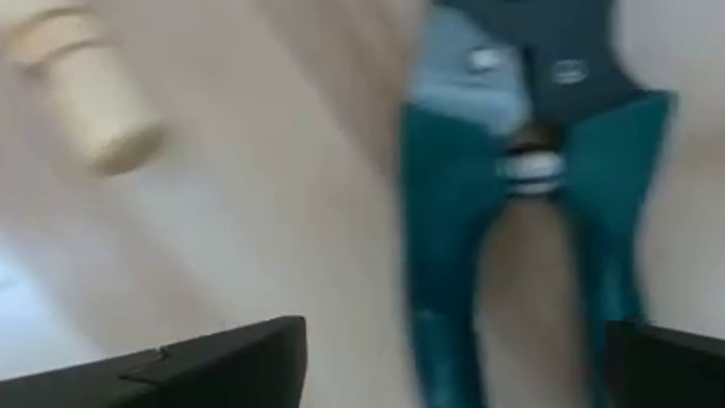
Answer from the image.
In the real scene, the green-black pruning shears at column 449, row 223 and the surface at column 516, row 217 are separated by 2.5cm, point to point.
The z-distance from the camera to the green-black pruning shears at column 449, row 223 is 10.8cm.
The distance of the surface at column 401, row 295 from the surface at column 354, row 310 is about 1.2cm.
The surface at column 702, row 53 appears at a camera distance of 11.2cm.
